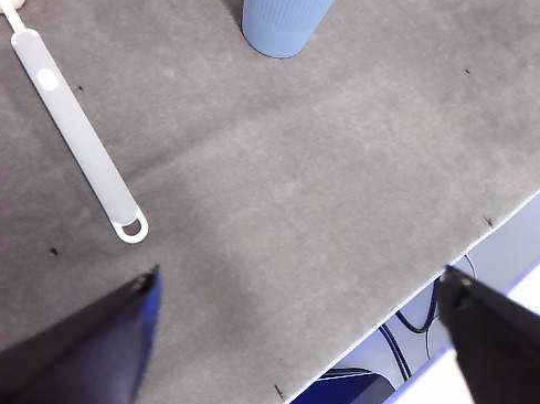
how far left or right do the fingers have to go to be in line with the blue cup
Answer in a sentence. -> My estimate is 0.016 m to the left.
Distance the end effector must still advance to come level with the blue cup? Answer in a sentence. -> It's 0.265 m.
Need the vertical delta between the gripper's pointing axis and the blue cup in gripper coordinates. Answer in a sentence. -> Moving 0.063 m up aligns it.
